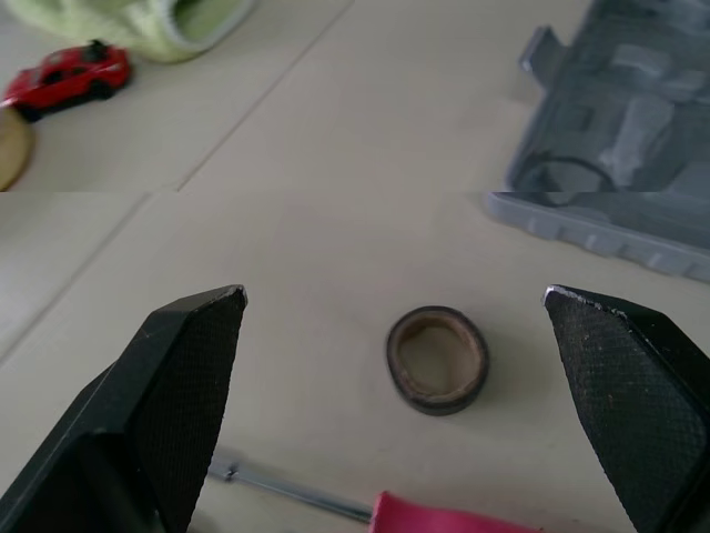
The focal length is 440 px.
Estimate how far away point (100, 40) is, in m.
0.34
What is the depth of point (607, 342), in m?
0.08
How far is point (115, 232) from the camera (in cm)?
25.8
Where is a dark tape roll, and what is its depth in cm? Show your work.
Position in the image: (429, 402)
Endpoints: (421, 307), (456, 413)
Size in pixels = √((456 − 421)² + (413 − 307)²) = 112 px
Real size ≈ 4.5 cm
Depth = focal length × real size ÷ size in pixels = 440 × 4.5 ÷ 112 = 17.7 cm
